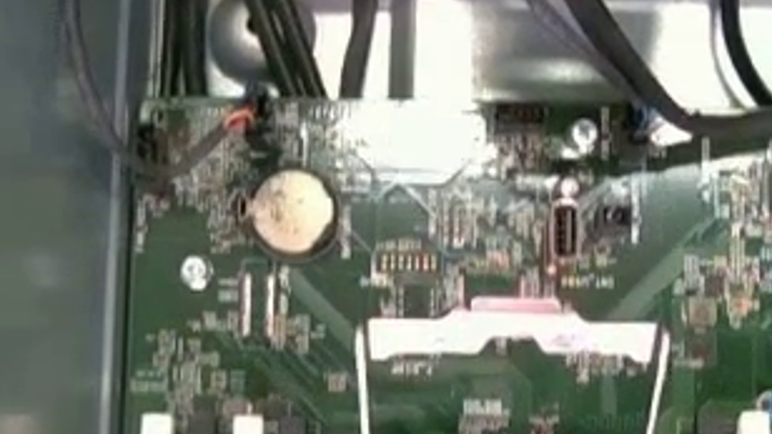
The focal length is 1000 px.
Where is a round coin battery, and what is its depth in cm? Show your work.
Position in the image: (292, 209)
Opposite edges: (260, 178), (328, 245)
Apparent size = √((328 − 260)² + (245 − 178)²) = 95 px
Real size ≈ 2.3 cm
Distance from the camera = focal length × real size / apparent size = 1000 × 2.3 / 95 = 24.2 cm
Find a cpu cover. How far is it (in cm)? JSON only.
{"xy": [510, 334], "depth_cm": 24.2}
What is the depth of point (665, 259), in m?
0.246
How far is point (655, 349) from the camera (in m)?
0.243
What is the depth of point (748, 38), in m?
0.264
